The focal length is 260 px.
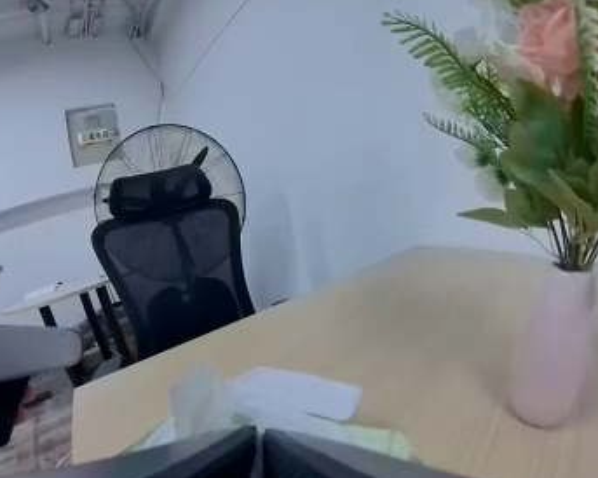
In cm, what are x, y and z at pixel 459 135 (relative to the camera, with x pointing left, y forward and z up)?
(-13.5, 21.2, 9.2)

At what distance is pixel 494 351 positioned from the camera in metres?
0.25

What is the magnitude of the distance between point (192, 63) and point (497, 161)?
2.26 meters

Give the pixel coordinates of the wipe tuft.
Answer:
(187, 396)

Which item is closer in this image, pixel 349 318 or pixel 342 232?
pixel 349 318

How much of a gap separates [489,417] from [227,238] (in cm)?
91.9

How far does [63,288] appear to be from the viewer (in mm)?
1253

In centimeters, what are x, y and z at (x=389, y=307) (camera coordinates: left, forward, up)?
(-14.8, 40.6, -10.6)

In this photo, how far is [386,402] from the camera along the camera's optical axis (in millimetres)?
204

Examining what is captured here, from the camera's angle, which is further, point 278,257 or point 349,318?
point 278,257

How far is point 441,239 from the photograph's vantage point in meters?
0.85

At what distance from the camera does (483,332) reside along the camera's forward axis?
29.4 cm

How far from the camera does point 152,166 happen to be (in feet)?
3.84

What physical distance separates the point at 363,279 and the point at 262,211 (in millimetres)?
1067

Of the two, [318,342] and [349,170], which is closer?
[318,342]

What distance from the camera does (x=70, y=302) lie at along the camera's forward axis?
1.81 m

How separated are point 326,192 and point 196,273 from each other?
65.2 centimetres

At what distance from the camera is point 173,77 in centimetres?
207.6
